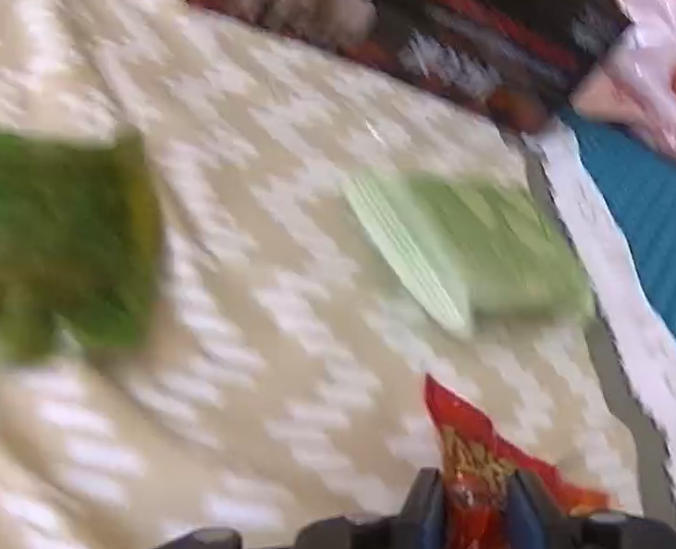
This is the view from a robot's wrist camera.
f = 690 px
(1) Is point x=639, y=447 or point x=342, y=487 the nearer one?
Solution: point x=342, y=487
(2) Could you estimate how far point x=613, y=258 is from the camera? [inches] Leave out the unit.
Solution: 12.0
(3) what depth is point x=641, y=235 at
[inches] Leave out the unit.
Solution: 13.2
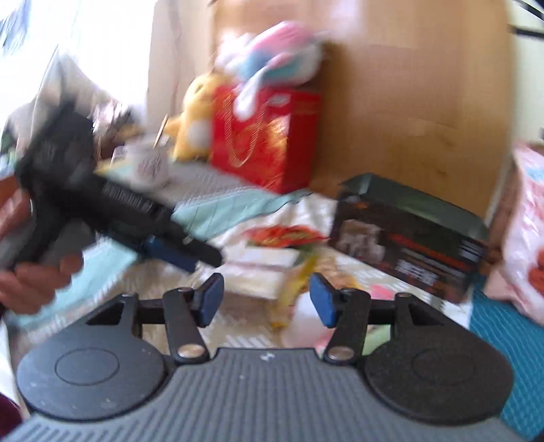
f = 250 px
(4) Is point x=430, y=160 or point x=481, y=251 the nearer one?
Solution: point x=481, y=251
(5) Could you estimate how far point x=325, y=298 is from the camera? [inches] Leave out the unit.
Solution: 3.9
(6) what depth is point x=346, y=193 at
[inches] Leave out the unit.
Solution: 11.1
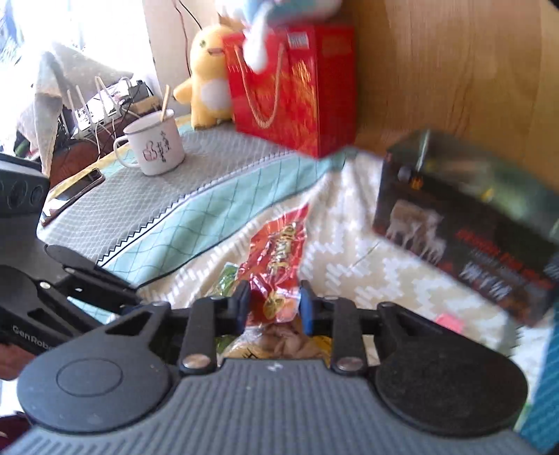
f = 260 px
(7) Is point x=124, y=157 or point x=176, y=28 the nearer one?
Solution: point x=124, y=157
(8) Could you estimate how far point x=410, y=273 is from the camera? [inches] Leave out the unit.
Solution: 7.9
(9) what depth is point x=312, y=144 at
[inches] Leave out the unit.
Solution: 14.2
